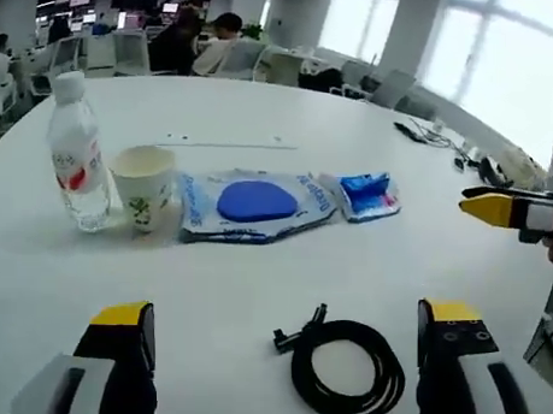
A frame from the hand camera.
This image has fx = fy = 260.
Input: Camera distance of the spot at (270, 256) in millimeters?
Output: roughly 285 millimetres
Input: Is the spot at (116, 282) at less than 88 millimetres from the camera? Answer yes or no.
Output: no
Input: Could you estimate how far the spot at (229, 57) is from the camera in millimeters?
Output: roughly 1737 millimetres
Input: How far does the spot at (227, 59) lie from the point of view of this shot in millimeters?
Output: roughly 1737 millimetres
